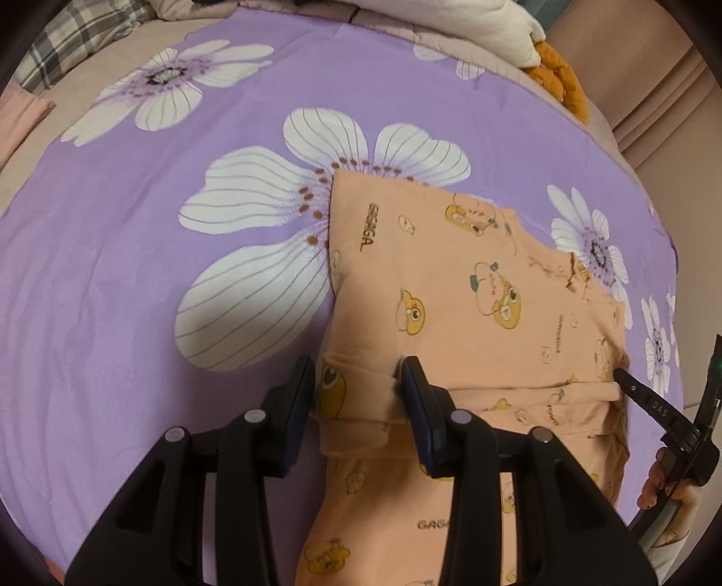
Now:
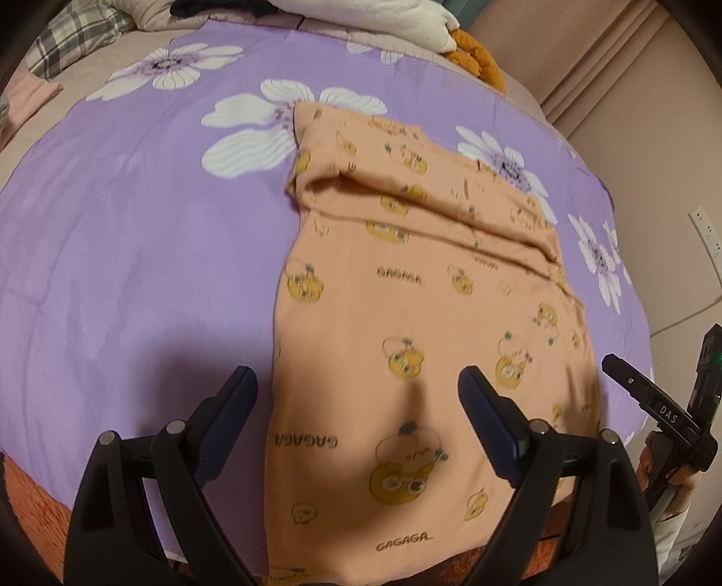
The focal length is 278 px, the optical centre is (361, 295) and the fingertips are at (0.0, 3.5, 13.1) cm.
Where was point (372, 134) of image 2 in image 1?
[453, 239]
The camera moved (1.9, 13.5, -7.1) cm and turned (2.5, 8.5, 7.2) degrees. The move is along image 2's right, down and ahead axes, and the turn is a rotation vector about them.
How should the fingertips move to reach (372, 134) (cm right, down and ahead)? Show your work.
In image 1: (453, 239)
Lens distortion: too large to triangulate
Depth ≈ 25.9 cm
Right of the camera ≈ 1.1 cm
Down from the camera ≈ -17.1 cm
From the fingertips = (right, down, depth) - fingertips = (1.1, -17.1, 25.9) - (0.0, 3.5, 13.1) = (1.1, -20.6, 12.8) cm
Would the fingertips close on that exact spot? no
